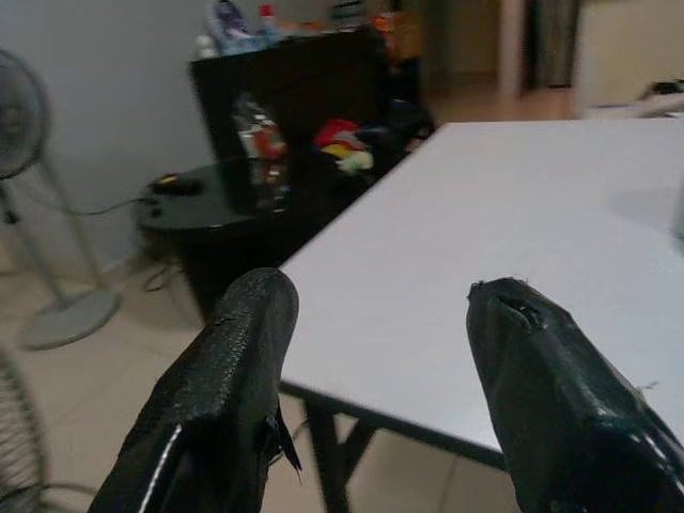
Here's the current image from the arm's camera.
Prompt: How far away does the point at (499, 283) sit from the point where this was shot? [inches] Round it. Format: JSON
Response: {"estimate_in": 3}

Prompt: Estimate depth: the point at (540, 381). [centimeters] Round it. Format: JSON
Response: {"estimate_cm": 7}

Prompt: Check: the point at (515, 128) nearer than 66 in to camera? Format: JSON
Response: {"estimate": true}

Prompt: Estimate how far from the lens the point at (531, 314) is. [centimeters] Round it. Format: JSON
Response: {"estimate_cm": 7}

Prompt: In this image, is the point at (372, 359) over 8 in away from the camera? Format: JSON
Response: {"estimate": true}

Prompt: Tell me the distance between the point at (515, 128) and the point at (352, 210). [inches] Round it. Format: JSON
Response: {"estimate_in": 17}

